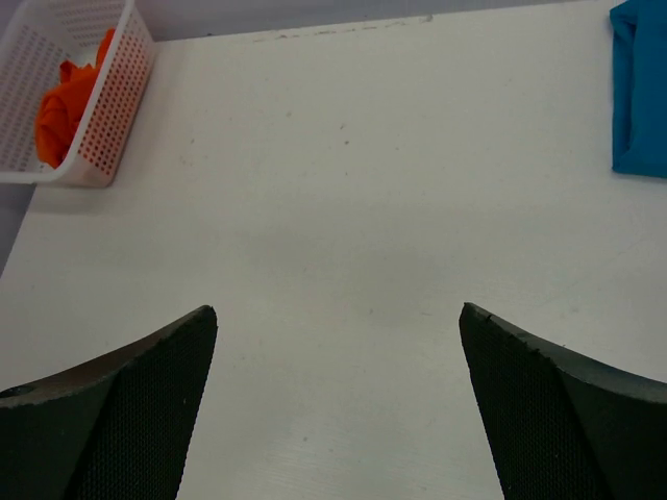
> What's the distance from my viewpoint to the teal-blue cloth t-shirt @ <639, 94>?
42.6 centimetres.
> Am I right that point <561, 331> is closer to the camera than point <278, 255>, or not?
Yes.
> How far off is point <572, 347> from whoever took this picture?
40.9 centimetres.
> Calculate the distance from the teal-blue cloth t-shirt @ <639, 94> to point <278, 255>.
44.3 centimetres.
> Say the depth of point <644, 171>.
42.3 centimetres.
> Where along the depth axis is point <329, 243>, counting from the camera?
51.9 centimetres.
